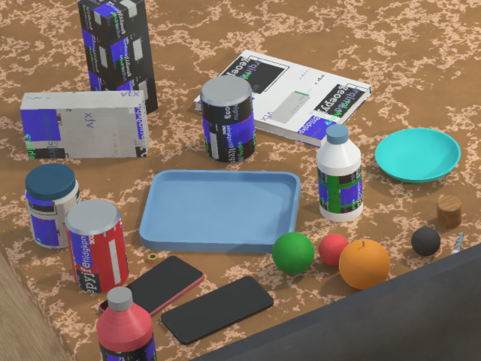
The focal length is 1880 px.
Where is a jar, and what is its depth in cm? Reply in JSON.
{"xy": [50, 202], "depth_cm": 254.9}
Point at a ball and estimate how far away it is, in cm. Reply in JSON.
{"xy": [293, 253], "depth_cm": 248.6}
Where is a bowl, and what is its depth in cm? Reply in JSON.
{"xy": [418, 155], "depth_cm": 270.1}
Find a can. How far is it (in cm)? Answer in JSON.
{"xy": [96, 246], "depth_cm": 246.7}
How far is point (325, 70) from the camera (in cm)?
289.3
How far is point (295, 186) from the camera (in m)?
2.667
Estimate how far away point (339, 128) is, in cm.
254.7
